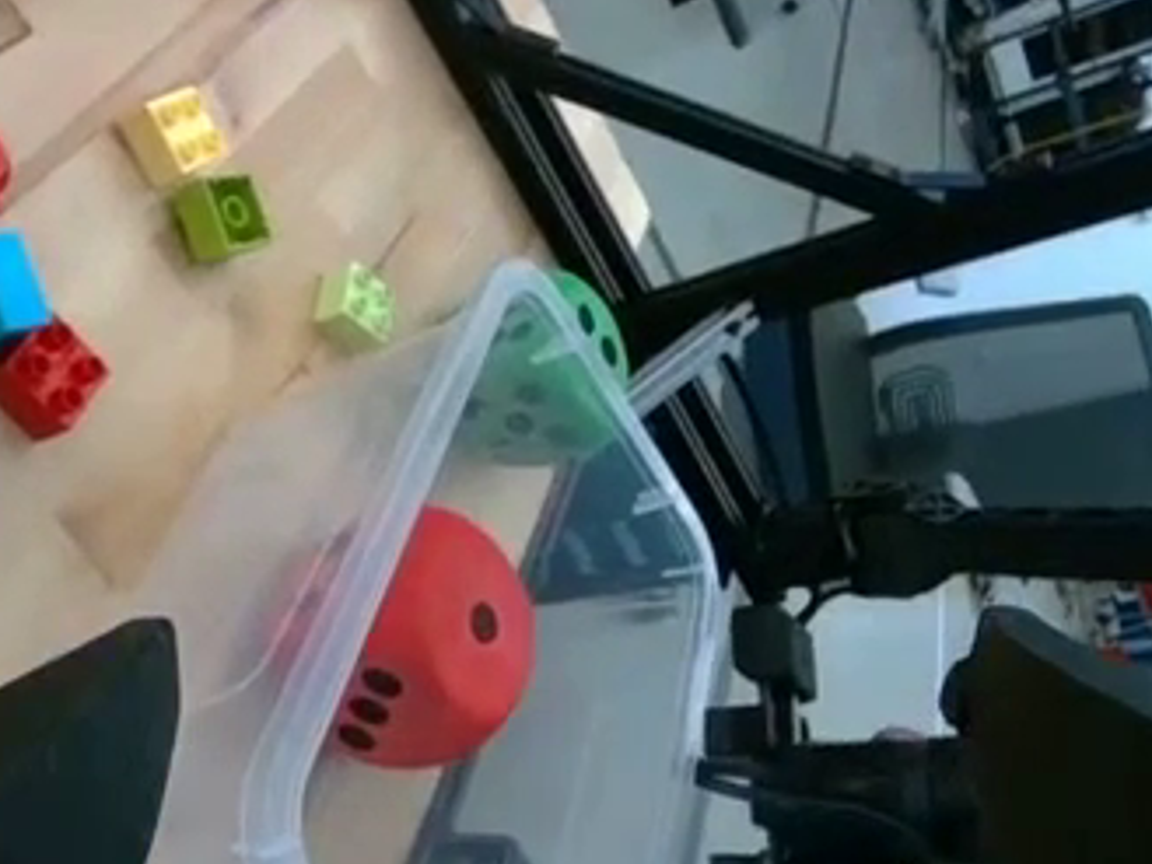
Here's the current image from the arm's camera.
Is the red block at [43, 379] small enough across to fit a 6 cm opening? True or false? true
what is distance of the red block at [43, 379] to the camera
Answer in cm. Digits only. 38.2
